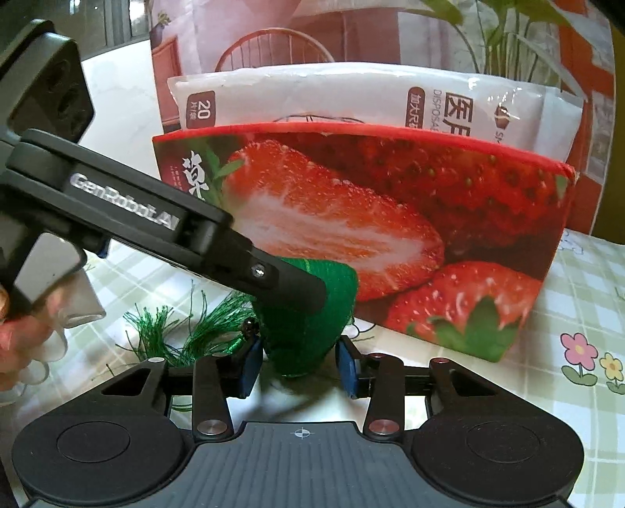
[request] For the log: distance between the surface at x=97, y=181 and the surface at x=155, y=278? Reply in plain English.
[reply] The surface at x=97, y=181 and the surface at x=155, y=278 are 0.206 m apart.
[request] in the picture how much farther away the surface at x=139, y=56 is than the surface at x=155, y=278
Reply in plain English.
[reply] Compared with the surface at x=155, y=278, the surface at x=139, y=56 is farther from the lens by 0.514 m.
[request] Depth reading at the surface at x=310, y=206? Reply in plain English.
[reply] Seen from the camera, the surface at x=310, y=206 lies at a depth of 0.169 m.
[request] is the camera less than 0.068 m away from the surface at x=475, y=325
(Y/N)
[reply] N.
[request] how far between the surface at x=77, y=173 and the surface at x=139, y=56
Reply in plain English.
[reply] In the real scene, the surface at x=77, y=173 and the surface at x=139, y=56 are separated by 1.219 m, point to point.
